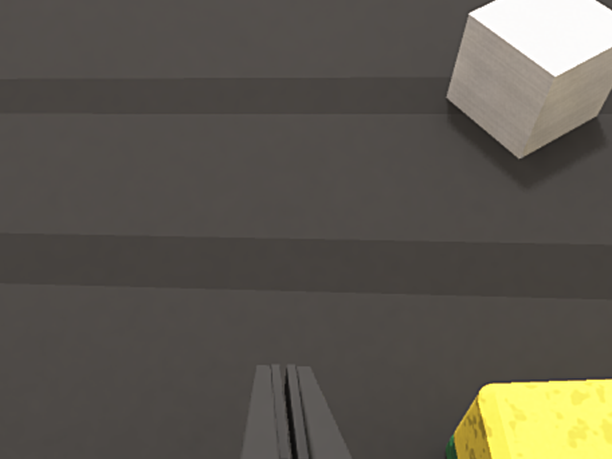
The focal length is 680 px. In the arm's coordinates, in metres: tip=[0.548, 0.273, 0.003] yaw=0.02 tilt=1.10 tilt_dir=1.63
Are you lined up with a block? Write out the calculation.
Block: pixel (538, 63)
Spot straight below the gripper: (281, 445)
Gap right in the picture: about 0.057 m
Gap up in the picture: about 0.073 m
Picture right, in the arm's axes = (cos(yaw), sin(yaw)) = (cos(0.02), sin(0.02)) = (1.000, 0.020)
Picture up, in the arm's axes = (-sin(yaw), cos(yaw)) = (-0.020, 1.000)
Move = gap right * picture right + gap up * picture up = 0.057 * (1.000, 0.020) + 0.073 * (-0.020, 1.000) = (0.056, 0.074) m
New position = tip + move = (0.548, 0.273) + (0.056, 0.074) = (0.604, 0.347) m
Distance to move = sqrt(0.056^2 + 0.074^2) = 0.093 m
Lined up (within 0.02 m)? 0.093 >= 0.02, so no
